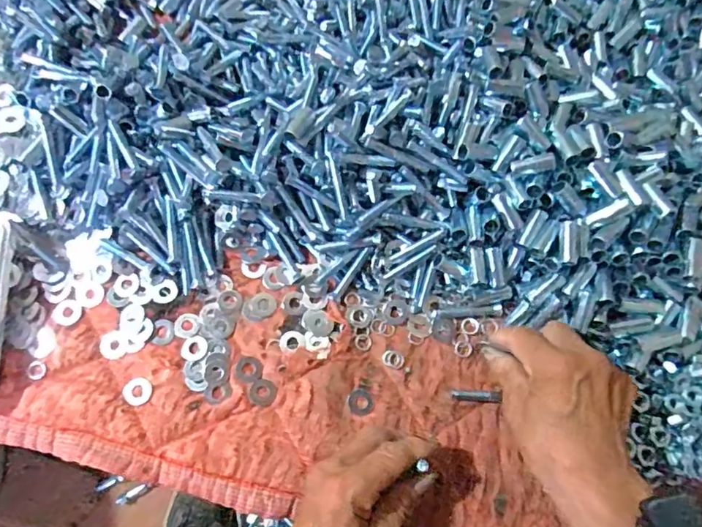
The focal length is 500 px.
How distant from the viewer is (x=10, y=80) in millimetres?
445

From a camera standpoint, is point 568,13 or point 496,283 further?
point 568,13

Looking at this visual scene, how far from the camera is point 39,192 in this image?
0.420 metres

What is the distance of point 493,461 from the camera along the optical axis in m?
0.404

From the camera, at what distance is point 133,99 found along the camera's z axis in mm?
433

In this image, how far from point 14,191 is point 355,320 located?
1.007 ft

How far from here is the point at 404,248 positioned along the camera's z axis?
437 millimetres

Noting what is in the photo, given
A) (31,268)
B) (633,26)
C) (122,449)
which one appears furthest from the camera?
(633,26)

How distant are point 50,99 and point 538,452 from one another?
18.35 inches

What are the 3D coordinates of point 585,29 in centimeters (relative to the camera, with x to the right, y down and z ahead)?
(22.9, -22.8, 50.6)

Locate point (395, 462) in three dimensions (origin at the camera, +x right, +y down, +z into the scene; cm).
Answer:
(3.0, 13.8, 34.4)

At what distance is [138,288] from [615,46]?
1.646 ft

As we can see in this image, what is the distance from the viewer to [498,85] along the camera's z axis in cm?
43.5

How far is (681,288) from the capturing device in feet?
1.304

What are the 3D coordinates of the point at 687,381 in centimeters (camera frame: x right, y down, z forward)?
(26.9, 9.5, 40.7)

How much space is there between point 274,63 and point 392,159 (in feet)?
0.503

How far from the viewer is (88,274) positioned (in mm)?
427

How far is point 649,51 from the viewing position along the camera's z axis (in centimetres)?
50.3

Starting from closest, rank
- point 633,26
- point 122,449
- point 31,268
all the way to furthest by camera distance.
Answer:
point 122,449, point 31,268, point 633,26

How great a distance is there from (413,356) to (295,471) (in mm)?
133

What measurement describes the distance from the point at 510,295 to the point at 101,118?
1.232 feet

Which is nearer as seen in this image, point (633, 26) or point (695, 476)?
point (695, 476)

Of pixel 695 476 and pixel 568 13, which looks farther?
pixel 568 13
